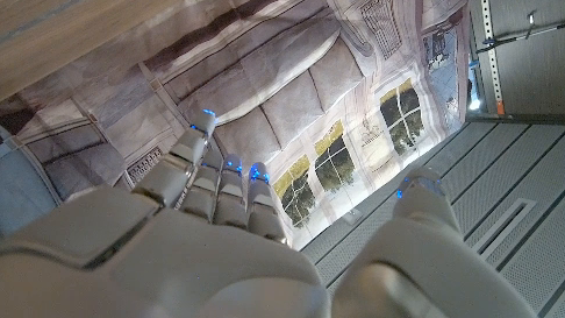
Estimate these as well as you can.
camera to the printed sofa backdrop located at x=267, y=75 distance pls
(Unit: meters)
The printed sofa backdrop located at x=267, y=75 sits 0.71 meters from the camera.
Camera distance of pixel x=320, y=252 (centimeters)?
The estimated depth of pixel x=320, y=252 from the camera is 187 centimeters.
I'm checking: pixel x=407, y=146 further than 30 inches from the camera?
yes
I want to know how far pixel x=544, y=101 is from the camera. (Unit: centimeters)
From the lens, pixel x=544, y=101 is about 192 centimeters away.
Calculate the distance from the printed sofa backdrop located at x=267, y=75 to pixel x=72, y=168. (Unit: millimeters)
The segment joining the printed sofa backdrop located at x=267, y=75 and pixel x=72, y=168 has a length of 546 millimeters.
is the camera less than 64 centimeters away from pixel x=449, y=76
no
